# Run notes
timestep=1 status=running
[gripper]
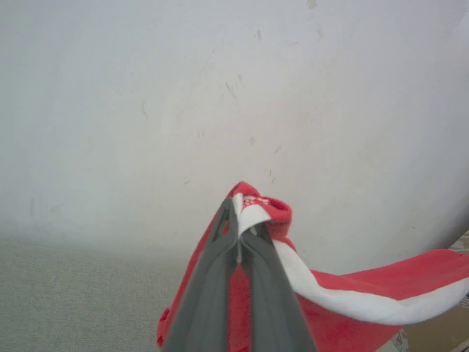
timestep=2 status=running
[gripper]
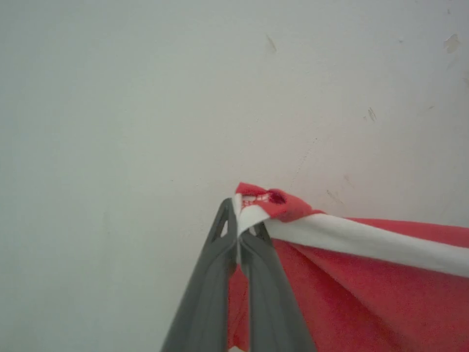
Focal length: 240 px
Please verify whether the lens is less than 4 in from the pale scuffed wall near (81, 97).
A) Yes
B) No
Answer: B
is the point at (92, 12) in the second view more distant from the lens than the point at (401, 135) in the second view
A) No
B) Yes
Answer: A
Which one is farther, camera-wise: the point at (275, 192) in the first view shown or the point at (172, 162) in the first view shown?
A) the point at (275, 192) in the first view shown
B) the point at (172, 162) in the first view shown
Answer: A
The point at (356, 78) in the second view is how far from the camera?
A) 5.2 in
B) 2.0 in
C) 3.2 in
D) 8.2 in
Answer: D
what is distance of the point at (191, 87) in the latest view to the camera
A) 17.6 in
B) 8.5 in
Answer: B
